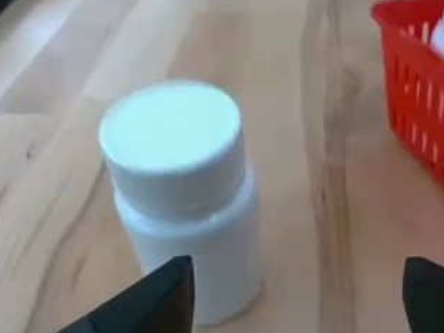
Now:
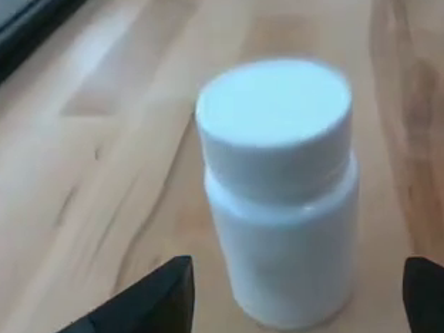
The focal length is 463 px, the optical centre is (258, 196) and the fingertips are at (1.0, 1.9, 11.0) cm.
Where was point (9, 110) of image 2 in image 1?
out of view
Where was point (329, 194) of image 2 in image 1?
[226, 209]
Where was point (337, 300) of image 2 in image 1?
[245, 299]
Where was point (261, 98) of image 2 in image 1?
[160, 125]
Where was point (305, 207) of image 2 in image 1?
[205, 220]
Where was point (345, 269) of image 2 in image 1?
[251, 271]
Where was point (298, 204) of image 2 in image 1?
[198, 218]
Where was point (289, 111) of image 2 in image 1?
[184, 139]
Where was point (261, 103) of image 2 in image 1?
[160, 129]
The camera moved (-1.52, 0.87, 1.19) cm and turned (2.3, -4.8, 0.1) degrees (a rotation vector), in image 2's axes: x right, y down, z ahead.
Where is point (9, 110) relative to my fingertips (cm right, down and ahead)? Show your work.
Same point in image 1: out of view, so can't triangulate
Estimated depth ≈ 25.1 cm
Right of the camera ≈ -13.7 cm
Down from the camera ≈ -4.7 cm
Offset = (right, down, depth) - fingertips = (-13.7, -4.7, 25.1) - (1.0, 1.9, 11.0) = (-14.7, -6.6, 14.1) cm
Between the fingers? no
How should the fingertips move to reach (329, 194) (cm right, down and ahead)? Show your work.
Same point in image 1: (226, 209)
Lens distortion: small
Without the rotation = (226, 209) rotated by (-2.3, 4.8, -0.1) degrees = (265, 228)
Parallax in x = 265 - 329 = -64 px
Pixels from centre = 265 - 258 = 7 px
Depth = (focal length × move right - pixels from centre × move ahead) / parallax = (463 × (-1.52) - 7 × 1.19) / (-64) = (-703.76 - 8.33) / (-64) = -712.09 / (-64) = 11.1 cm
Right of the camera = (x - centre x) × depth / focal length = (329 - 258) × 11.1 / 463 = 1.7 cm
Down from the camera = (y - centre y) × depth / focal length = (194 - 196) × 11.1 / 463 = 0.0 cm
Offset = (right, down, depth) - fingertips = (1.7, 0.0, 11.1) - (1.0, 1.9, 11.0) = (0.7, -1.9, 0.1) cm
Between the fingers? maybe
